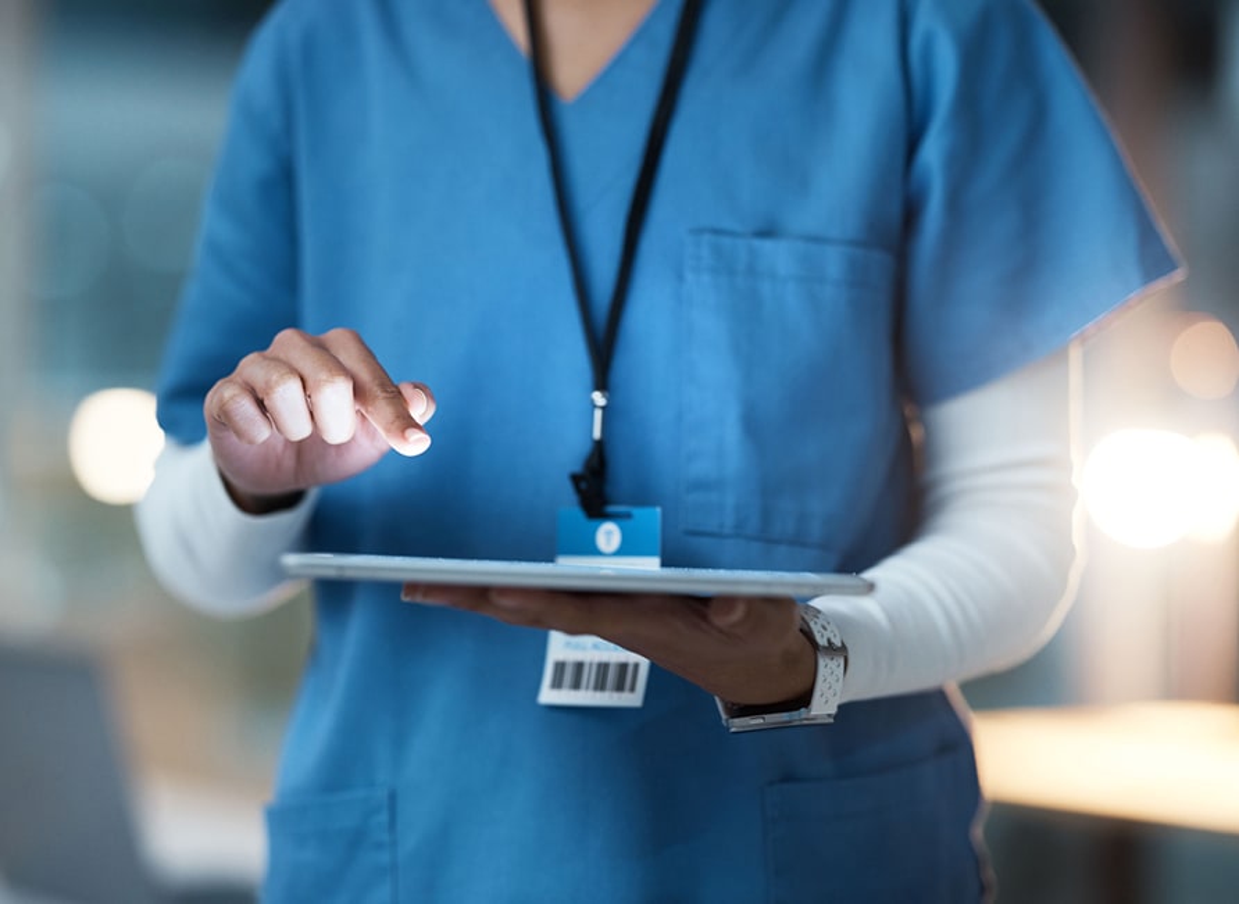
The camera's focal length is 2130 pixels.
Which is nearer to the camera, would you say: the chest pocket seen at x=785, y=388 or the tablet seen at x=568, y=578? Return JSON. -> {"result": "tablet"}
How long is the chest pocket seen at x=785, y=388 physically? Give it in centimeters. Roughly is fine. Return JSON. -> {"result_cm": 15}
distance camera the wristwatch seen at x=814, y=699
Give it in centimeters. Roughly is fine. Return JSON. -> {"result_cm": 92}
Width of the chest pocket seen at x=785, y=388 greater than 5 cm? Return JSON. -> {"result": true}
Can you measure the wristwatch seen at x=814, y=699 to the tablet seen at x=568, y=578? Give it in centimeters. Roughly is fine. Return JSON. -> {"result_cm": 17}
The wristwatch seen at x=814, y=699 less wide than 8 cm? Return JSON. -> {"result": true}
How long is the id badge seen at x=589, y=653 at its longest point? Give it in centimeters. Roughly is fine. Return JSON. -> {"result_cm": 10}
